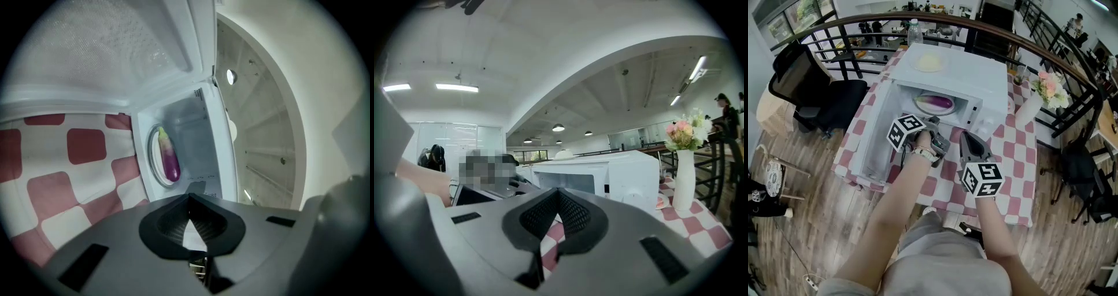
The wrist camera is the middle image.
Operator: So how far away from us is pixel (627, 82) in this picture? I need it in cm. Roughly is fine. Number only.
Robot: 214
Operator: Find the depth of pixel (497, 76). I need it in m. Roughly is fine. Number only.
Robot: 1.89
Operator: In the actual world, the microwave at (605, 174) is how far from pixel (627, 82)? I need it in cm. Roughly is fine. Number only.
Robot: 370
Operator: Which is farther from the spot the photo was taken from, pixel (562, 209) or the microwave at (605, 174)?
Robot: microwave at (605, 174)
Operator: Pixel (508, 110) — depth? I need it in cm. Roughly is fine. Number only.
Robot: 317
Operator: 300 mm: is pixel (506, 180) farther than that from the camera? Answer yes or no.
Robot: No
